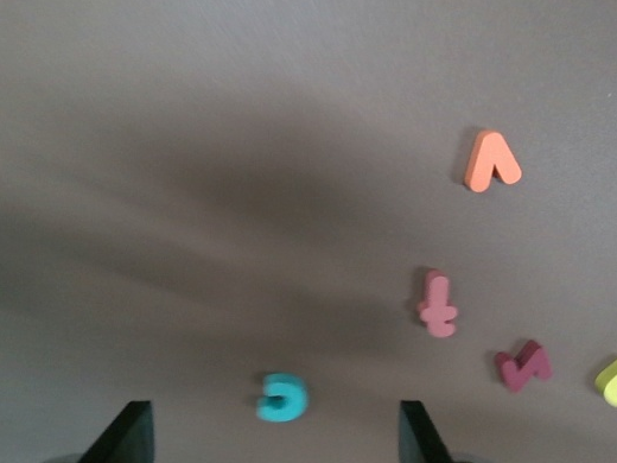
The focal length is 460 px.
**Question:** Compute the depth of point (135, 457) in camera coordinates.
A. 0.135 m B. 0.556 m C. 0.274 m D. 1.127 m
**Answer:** A

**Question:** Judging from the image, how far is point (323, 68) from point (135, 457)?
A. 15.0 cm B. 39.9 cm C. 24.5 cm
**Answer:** A

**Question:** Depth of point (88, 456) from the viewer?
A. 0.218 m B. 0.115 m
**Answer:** B

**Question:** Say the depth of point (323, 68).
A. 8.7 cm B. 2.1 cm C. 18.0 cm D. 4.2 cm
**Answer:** C

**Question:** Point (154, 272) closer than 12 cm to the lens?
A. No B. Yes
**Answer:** A

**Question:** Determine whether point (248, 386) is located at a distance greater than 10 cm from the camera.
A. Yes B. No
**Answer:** A

